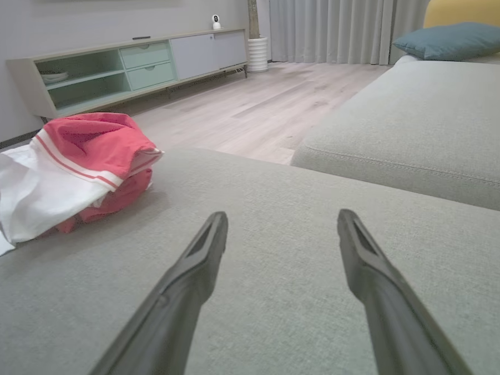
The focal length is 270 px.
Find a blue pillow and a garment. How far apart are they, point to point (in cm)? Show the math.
Blue pillow: at (455, 39), depth ≈ 128.8 cm
Garment: at (73, 170), depth ≈ 35.1 cm
Gap across the image ≈ 133.7 cm
Depth gap = 128.8 - 35.1 = 93.7 cm
Straight-line distance = √(gap across the image² + depth gap²) = √(133.7² + 93.7²) = 163.3 cm
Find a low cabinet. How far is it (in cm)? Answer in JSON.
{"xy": [127, 67], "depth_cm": 198.7}
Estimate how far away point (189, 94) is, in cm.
259.1
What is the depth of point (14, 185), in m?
0.303
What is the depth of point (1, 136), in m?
1.741
